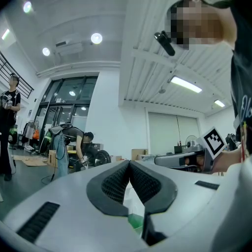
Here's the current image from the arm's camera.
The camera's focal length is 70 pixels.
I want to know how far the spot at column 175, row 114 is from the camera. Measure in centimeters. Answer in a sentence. From where the picture was taken, the spot at column 175, row 114 is about 329 centimetres away.
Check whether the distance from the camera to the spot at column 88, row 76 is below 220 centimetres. nope
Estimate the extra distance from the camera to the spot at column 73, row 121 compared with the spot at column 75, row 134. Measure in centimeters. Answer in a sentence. The front-to-back separation from the spot at column 75, row 134 back to the spot at column 73, row 121 is 168 centimetres.
